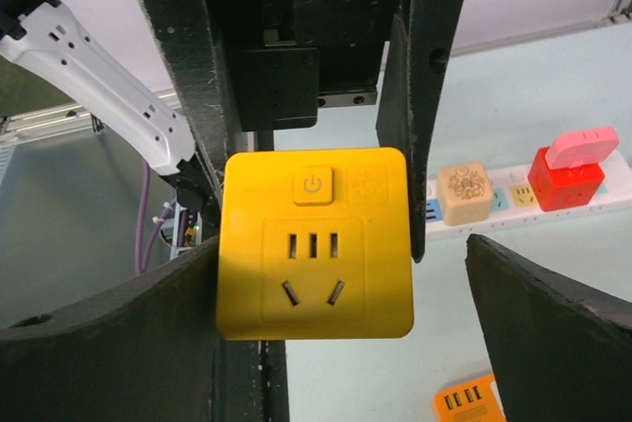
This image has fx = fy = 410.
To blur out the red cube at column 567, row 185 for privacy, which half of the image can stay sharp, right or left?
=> left
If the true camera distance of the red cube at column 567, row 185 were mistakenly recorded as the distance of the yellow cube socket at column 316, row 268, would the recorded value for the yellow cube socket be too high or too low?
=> too high
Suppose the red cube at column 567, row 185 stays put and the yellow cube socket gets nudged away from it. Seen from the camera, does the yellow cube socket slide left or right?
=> left
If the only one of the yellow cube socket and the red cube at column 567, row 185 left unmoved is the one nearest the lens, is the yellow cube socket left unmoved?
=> yes
